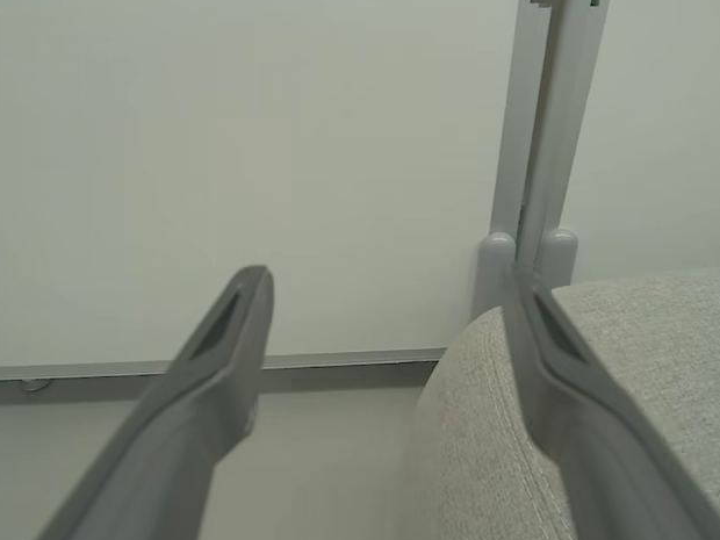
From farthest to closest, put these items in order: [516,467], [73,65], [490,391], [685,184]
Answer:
[685,184], [73,65], [490,391], [516,467]

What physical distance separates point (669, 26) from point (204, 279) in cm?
52.8

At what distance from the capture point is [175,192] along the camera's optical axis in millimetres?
576

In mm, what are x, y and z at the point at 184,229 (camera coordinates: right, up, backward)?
(-185, 43, -598)

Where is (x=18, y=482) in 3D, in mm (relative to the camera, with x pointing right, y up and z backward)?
(-391, -243, -637)

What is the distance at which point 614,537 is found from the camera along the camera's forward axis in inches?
2.48

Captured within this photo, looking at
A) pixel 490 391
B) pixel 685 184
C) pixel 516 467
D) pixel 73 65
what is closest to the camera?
pixel 516 467

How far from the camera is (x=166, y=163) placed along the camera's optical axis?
22.08 inches

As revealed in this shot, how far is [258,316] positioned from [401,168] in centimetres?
49.5

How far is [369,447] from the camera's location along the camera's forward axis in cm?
68.2

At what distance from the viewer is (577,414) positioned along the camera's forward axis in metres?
0.076

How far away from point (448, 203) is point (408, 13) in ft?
0.628

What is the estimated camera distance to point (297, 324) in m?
0.668

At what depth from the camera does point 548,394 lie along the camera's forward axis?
8.1 cm

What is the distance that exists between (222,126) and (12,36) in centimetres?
19.2

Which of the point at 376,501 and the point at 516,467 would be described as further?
the point at 376,501

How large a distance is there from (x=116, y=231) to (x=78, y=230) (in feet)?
0.127

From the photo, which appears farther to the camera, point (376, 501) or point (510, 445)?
point (376, 501)

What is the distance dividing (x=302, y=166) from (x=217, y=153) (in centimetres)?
8.3

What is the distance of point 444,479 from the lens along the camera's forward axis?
0.295 metres

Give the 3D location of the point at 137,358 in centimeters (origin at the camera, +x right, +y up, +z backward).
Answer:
(-26.7, -10.6, -67.9)

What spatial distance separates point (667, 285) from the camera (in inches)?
13.12

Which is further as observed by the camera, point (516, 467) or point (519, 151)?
point (519, 151)
